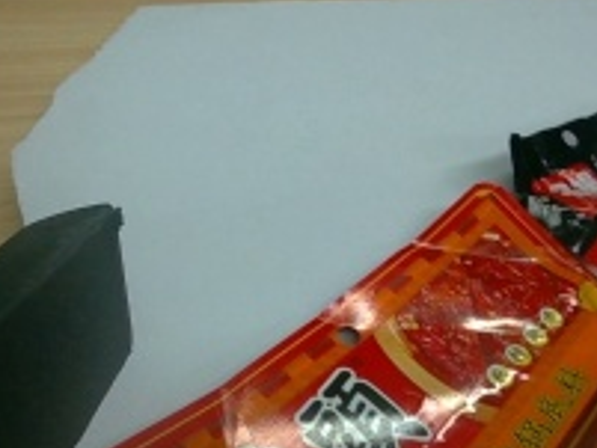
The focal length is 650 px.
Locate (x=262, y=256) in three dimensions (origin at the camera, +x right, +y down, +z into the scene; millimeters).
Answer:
(-12, 12, 232)

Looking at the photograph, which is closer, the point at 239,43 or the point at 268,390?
the point at 268,390

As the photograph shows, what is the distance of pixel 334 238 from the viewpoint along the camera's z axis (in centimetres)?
24.3

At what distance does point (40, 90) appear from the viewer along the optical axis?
309 mm

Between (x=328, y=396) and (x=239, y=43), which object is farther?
(x=239, y=43)

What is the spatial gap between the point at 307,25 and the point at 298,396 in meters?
0.232

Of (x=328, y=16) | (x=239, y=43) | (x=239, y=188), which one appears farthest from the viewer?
(x=328, y=16)

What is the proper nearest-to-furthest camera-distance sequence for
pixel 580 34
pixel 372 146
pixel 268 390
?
pixel 268 390, pixel 372 146, pixel 580 34

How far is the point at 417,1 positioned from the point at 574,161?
6.39 inches

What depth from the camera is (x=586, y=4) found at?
428 millimetres

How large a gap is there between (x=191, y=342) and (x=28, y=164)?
102 mm

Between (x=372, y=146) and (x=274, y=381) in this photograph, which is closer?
(x=274, y=381)

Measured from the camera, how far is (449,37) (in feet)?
1.206

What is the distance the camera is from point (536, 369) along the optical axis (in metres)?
0.199

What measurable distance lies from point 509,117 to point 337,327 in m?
0.171

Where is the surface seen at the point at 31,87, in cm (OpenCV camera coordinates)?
(-12.1, -6.2, 31.0)

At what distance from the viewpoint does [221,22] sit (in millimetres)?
344

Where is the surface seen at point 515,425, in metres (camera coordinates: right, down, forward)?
(0.064, 0.060, 0.182)

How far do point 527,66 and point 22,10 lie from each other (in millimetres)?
272

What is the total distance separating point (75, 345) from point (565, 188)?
230mm

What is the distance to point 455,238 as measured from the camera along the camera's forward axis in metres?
0.238

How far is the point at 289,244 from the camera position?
238 millimetres

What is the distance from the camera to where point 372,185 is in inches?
10.54
